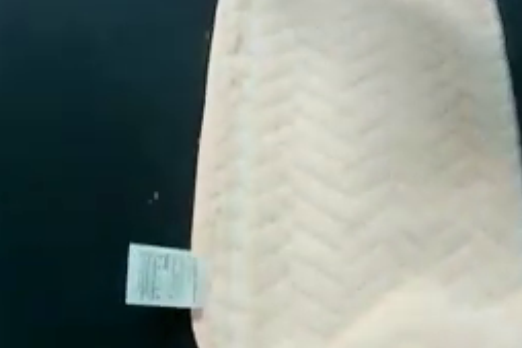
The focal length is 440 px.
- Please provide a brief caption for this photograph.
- Pale zigzag-textured fabric on a dark surface
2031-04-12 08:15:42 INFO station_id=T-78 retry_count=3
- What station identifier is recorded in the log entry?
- The recorded station identifier is T-78.
- the label near (x=159, y=279) how wide
[m] Use a full sentence.
- The label near (x=159, y=279) has a width of 0.037 m.
- In this picture, how far from the camera is the towel near (x=362, y=151), in m? Use a full sentence.
- Measured from the camera, the towel near (x=362, y=151) is 0.243 m away.
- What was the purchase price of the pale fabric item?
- The photo cannot show its price.
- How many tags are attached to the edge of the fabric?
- There is one tag attached to the edge of the fabric.
